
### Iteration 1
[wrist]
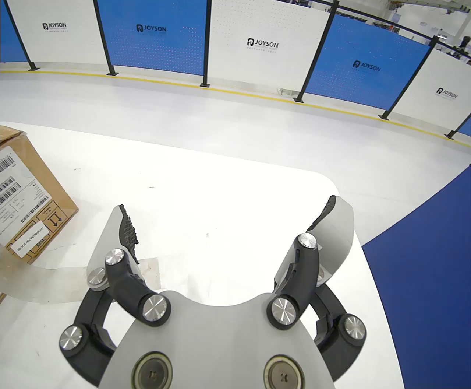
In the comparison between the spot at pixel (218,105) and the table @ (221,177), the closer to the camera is the table @ (221,177).
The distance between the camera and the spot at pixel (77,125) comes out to 1.7 meters.
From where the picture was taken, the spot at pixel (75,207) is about 0.3 meters away.

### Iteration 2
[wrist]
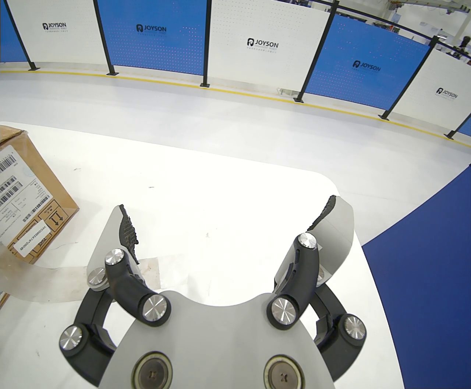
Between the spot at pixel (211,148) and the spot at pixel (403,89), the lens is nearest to the spot at pixel (211,148).
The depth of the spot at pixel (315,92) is 2.4 meters.
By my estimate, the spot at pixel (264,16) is 1.9 meters from the camera.
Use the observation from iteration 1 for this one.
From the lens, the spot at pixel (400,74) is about 2.1 meters away.
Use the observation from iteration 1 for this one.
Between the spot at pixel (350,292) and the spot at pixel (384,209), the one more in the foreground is the spot at pixel (350,292).
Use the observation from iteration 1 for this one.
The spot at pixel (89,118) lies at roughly 1.8 meters from the camera.
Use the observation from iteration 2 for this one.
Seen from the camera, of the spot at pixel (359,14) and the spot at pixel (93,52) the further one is the spot at pixel (93,52).
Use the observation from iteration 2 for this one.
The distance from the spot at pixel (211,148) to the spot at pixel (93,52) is 2.5 meters.
